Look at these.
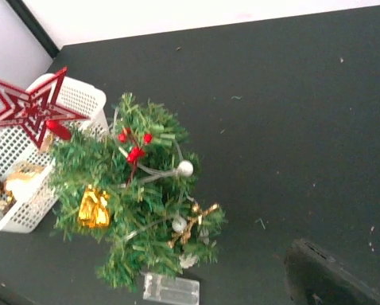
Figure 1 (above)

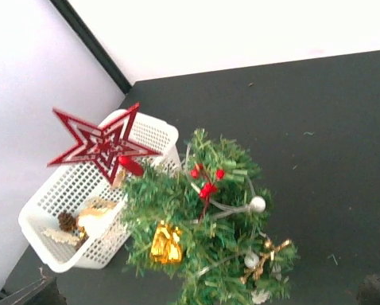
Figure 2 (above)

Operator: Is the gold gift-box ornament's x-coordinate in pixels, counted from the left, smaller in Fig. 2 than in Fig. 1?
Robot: no
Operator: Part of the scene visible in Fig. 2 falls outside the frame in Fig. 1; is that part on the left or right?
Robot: left
